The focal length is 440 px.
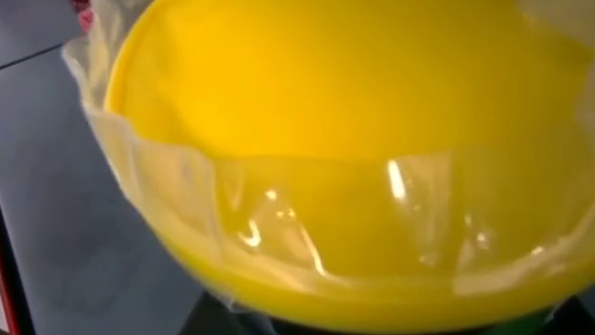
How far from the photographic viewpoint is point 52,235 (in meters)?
0.293

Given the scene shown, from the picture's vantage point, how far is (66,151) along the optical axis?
0.345 metres

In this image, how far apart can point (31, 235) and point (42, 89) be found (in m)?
0.162

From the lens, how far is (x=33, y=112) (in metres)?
0.383

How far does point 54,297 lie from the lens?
26.2cm

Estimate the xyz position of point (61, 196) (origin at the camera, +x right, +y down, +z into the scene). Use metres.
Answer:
(-0.159, 0.021, 0.316)

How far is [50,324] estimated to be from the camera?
9.88 inches

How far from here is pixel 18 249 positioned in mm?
289

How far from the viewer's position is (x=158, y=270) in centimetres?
26.6

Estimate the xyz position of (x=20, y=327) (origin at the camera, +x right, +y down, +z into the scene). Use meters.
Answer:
(-0.152, 0.089, 0.254)

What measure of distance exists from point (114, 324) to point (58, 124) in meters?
0.192

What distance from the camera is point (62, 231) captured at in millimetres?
294

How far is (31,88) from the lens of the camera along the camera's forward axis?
1.330 ft

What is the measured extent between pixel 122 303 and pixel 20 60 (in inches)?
11.83

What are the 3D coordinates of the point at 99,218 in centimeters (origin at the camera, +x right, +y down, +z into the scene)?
(-12.8, 3.4, 29.9)

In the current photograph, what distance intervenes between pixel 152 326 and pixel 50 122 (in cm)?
21.2
